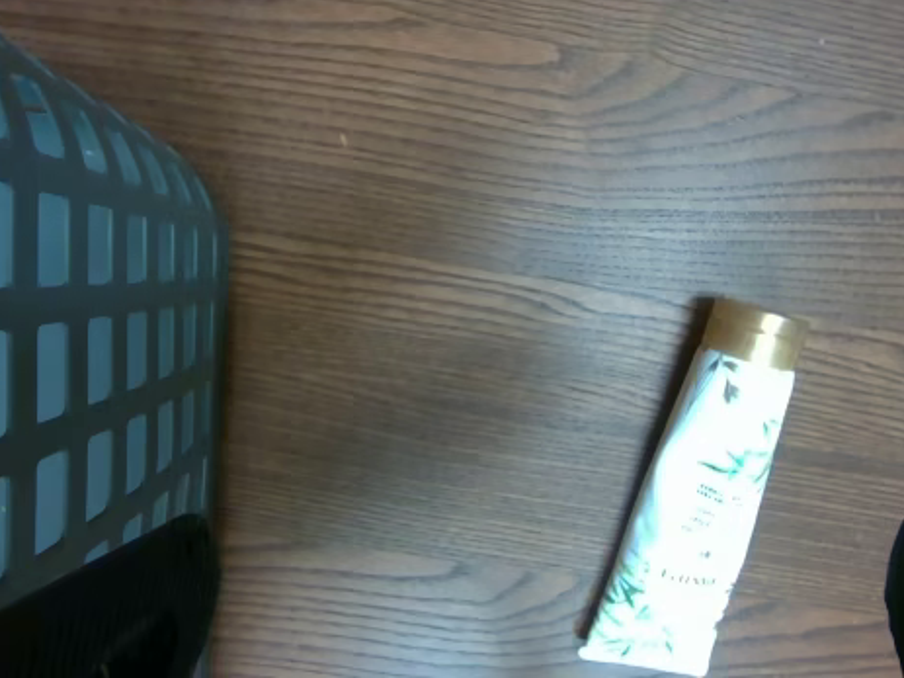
Q1. how far do I still have to push forward to be even with the grey plastic basket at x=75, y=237
In m, please.
A1. 0.100

Q2. Sideways distance, fingertips to the grey plastic basket, in m? Count right as positive.
A2. -0.132

Q3. vertical offset, wrist-cam image, gripper line to the grey plastic basket
In m, please. Count up as positive.
A3. 0.017

